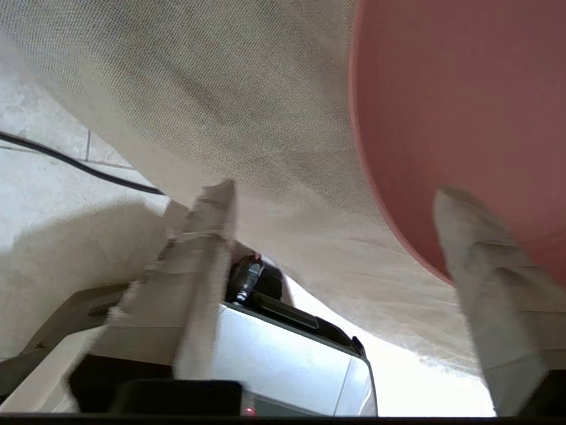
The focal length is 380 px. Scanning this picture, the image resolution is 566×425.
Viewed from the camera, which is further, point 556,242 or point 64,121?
point 64,121

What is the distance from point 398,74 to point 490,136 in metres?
0.05

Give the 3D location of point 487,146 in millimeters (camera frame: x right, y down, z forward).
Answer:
(85, -28, 154)

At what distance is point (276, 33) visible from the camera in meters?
0.14

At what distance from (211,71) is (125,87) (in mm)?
32

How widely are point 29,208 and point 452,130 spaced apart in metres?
0.60

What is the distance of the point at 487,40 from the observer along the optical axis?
141mm

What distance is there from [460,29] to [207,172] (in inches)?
4.47

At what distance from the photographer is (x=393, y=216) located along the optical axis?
14.4cm

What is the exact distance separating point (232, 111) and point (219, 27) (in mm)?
30

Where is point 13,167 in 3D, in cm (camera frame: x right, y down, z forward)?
(-37.0, -6.2, 54.7)

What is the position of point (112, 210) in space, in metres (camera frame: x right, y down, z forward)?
(-0.257, -0.003, 0.594)

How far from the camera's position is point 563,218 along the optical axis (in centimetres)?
16.9

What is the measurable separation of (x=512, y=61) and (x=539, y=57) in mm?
13

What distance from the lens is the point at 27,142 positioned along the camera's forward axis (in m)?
0.54

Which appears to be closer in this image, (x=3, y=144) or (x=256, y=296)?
(x=256, y=296)

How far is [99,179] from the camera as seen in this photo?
57.9cm

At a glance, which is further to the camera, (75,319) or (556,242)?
(75,319)

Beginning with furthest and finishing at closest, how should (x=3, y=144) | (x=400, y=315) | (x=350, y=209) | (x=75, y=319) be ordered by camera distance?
(x=3, y=144)
(x=75, y=319)
(x=400, y=315)
(x=350, y=209)

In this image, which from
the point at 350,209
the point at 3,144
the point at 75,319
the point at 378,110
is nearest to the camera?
the point at 378,110

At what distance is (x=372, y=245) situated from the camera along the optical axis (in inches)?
6.85

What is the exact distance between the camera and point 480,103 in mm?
148

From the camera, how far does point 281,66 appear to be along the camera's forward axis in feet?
0.46
